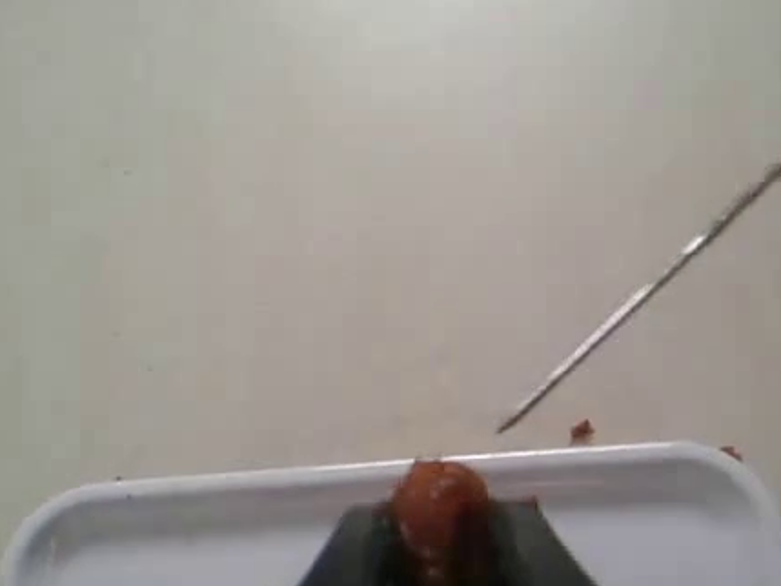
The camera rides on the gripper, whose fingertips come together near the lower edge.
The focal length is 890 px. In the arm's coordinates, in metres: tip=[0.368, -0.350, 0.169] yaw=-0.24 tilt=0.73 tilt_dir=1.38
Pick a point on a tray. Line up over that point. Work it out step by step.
Tray: pixel (135, 581)
Going straight down, the gripper lands at: (439, 569)
Gap right in the image: about -0.108 m
Gap up in the image: about 0.017 m
Image right, in the arm's axes = (cos(yaw), sin(yaw)) = (cos(-0.24), sin(-0.24)) = (0.971, -0.238)
Image up, in the arm's axes = (-sin(yaw), cos(yaw)) = (0.238, 0.971)
Move = gap right * image right + gap up * image up = -0.108 * (0.971, -0.238) + 0.017 * (0.238, 0.971) = (-0.101, 0.042) m
New position = tip + move = (0.368, -0.350) + (-0.101, 0.042) = (0.267, -0.308) m
Length of the move = sqrt((-0.101)^2 + 0.042^2) = 0.109 m
Lined up already (within 0.02 m)? 0.109 >= 0.02, so no
